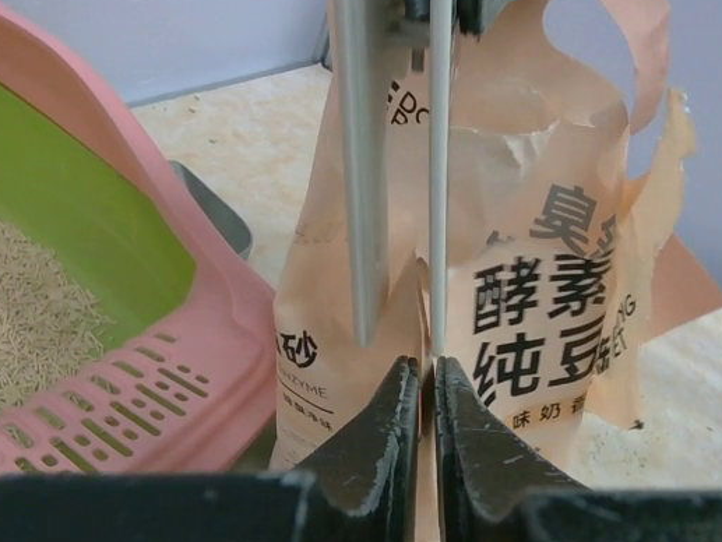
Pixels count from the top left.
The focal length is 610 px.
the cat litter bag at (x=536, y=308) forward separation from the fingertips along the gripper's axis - 2.4 cm.
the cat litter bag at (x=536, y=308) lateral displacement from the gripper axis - 3.1 cm to the right.
